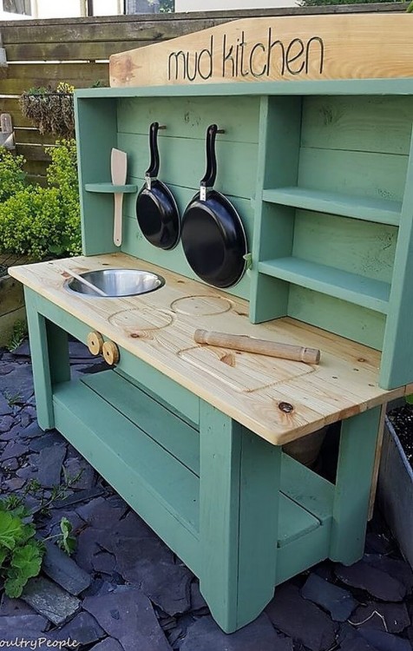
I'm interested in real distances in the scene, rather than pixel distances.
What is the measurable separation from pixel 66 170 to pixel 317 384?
2.96 m

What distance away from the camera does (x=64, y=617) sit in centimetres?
158

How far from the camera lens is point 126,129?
7.52 ft

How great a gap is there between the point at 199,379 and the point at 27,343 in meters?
2.30

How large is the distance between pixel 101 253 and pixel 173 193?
0.51 m

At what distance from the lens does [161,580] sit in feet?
5.54

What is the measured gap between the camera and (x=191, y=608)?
5.24 ft

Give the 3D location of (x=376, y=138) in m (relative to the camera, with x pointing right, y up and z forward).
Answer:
(0.39, 0.43, 1.37)

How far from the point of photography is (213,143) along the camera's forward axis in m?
1.75

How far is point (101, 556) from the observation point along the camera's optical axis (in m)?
1.79

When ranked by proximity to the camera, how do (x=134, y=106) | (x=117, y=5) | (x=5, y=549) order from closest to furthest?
(x=5, y=549) < (x=134, y=106) < (x=117, y=5)

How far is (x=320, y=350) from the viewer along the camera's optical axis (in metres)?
1.49

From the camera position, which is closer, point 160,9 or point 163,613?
point 163,613

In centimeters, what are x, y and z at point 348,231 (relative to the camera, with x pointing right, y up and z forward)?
(36, 24, 149)

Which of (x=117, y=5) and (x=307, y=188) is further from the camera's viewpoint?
(x=117, y=5)

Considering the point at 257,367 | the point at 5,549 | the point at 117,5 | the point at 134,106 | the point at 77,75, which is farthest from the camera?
the point at 117,5

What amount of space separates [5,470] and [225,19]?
2.63m

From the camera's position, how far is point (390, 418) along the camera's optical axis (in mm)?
2113

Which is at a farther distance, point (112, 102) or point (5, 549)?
point (112, 102)

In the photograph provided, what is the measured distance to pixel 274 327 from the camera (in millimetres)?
1629

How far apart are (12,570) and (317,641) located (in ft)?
2.81

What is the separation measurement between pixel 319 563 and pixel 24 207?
2685 millimetres

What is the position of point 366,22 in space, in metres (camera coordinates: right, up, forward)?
(0.33, 0.63, 1.23)
